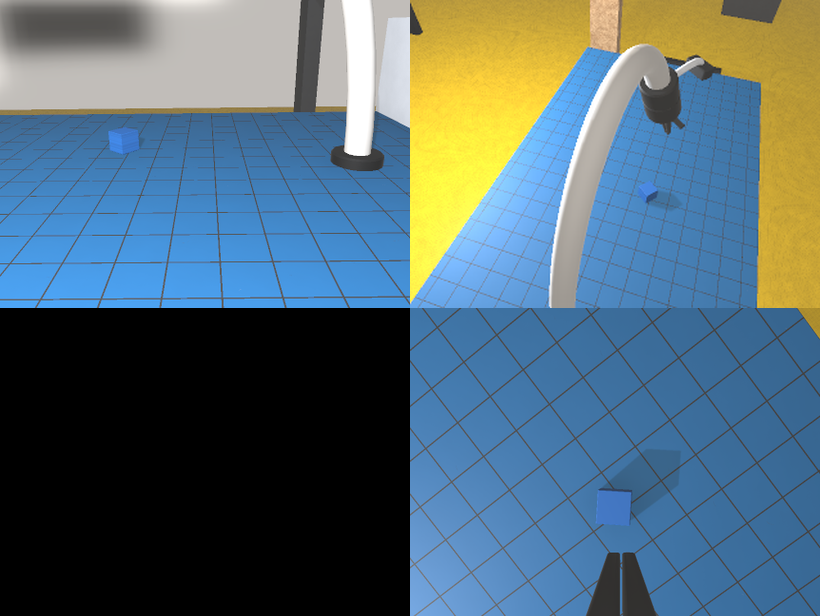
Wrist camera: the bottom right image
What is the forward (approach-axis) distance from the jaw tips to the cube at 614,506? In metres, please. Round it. 0.23m more.
